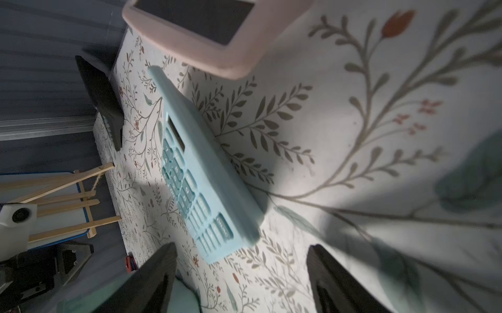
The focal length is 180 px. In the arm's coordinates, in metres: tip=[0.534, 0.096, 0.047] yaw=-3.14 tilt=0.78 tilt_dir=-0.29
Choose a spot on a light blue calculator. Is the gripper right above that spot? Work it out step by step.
Light blue calculator: at (195, 184)
Where the gripper would land: (279, 223)
Gap right in the image ≈ -0.057 m
Gap up in the image ≈ 0.018 m
Image right, in the arm's axes = (cos(yaw), sin(yaw)) = (cos(-3.14), sin(-3.14)) = (-1.000, -0.002)
Image up, in the arm's axes = (-sin(yaw), cos(yaw)) = (0.002, -1.000)
Move = gap right × image right + gap up × image up = -0.057 × (-1.000, -0.002) + 0.018 × (0.002, -1.000) = (0.057, -0.018) m
Target = tip + move = (0.534, 0.096) + (0.057, -0.018) = (0.591, 0.078) m
Length of the move = √(0.057² + (-0.018)²) = 0.060 m
Lined up (within 0.02 m)? 0.060 ≥ 0.02, so no
